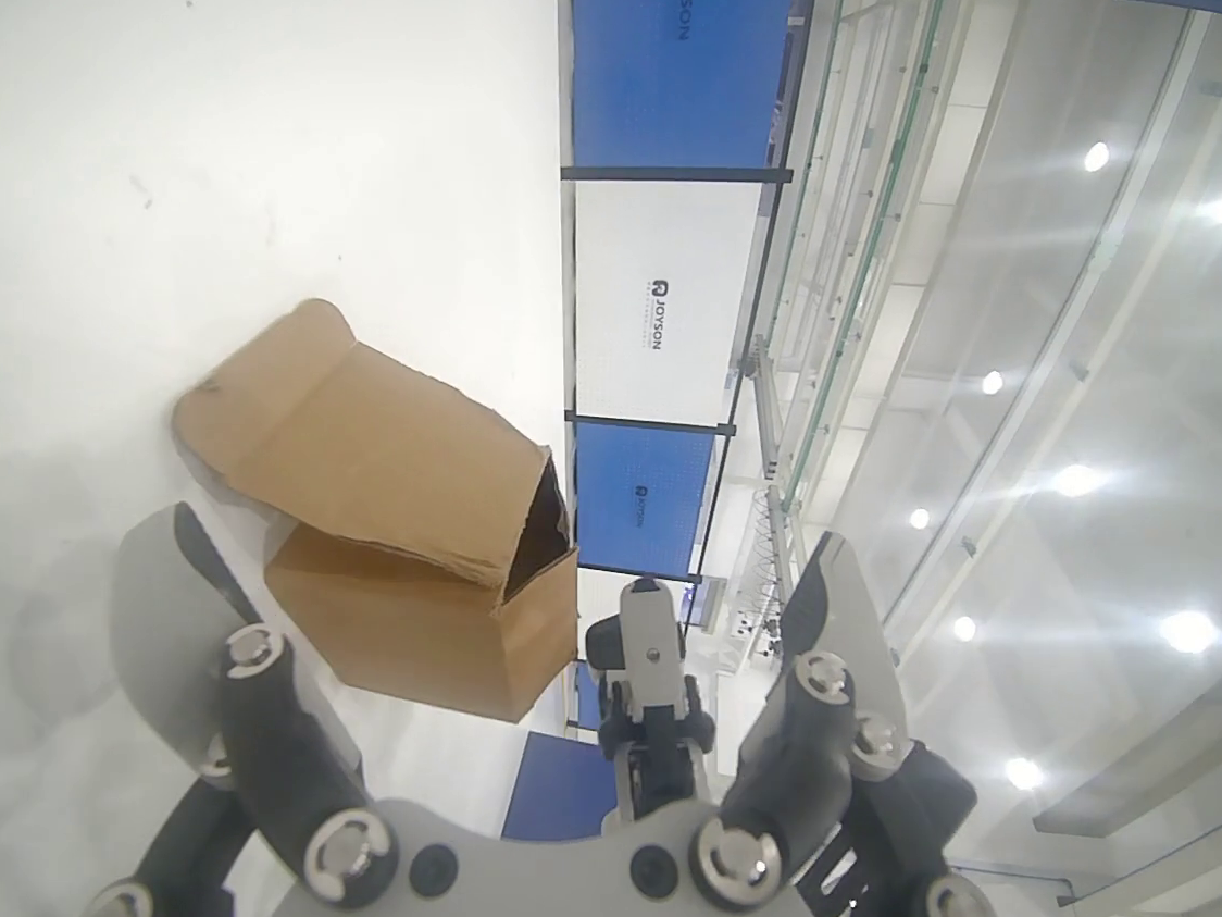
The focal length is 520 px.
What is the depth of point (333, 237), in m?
0.180
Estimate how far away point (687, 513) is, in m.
4.034
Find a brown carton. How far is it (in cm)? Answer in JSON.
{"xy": [427, 565], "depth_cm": 16.5}
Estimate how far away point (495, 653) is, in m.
0.176
